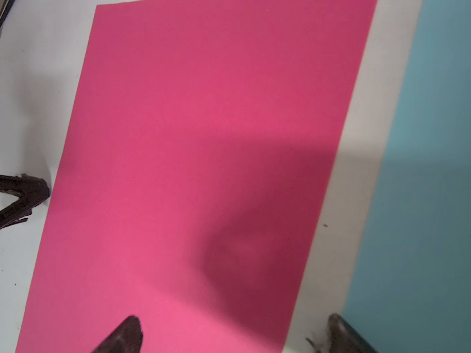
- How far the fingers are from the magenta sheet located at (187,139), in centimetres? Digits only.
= 10.1
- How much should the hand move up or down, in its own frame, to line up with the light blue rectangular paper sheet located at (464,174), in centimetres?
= 5.8 up
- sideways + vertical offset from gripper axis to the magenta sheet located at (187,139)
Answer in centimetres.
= 3.3 left, 5.6 up
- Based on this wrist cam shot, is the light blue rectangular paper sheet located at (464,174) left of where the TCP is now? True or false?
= false
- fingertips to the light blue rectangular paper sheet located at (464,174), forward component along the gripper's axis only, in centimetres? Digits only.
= 1.7
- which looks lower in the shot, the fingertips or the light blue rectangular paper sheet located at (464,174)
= the fingertips
